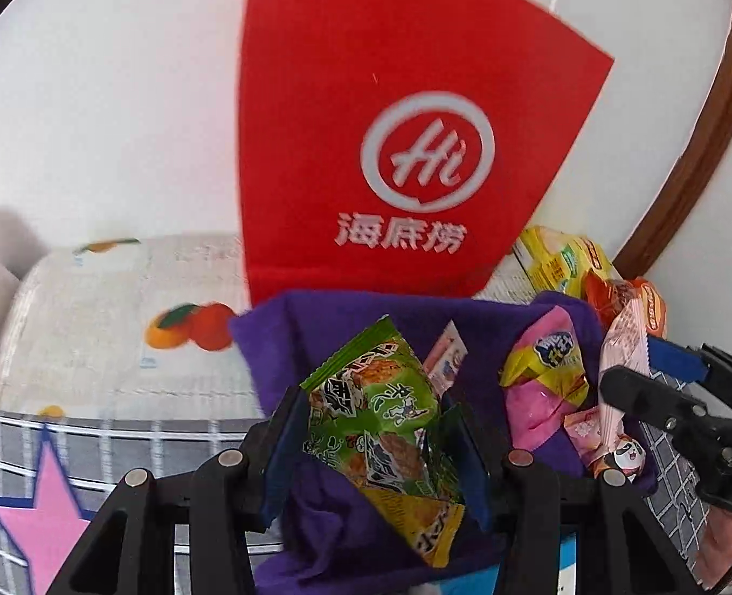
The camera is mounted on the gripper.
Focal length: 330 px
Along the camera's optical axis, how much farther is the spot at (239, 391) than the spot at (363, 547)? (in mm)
My estimate is 59 mm.
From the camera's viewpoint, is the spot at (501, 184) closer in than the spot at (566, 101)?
Nope.
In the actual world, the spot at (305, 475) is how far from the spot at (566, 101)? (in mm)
They're about 291 mm apart.
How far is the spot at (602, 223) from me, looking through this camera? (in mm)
Depth: 465 mm.
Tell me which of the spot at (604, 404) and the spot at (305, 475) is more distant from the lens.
The spot at (305, 475) is more distant.
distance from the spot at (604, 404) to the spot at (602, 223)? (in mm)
Close to 491 mm.
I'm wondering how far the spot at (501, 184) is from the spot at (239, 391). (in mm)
I get 238 mm.
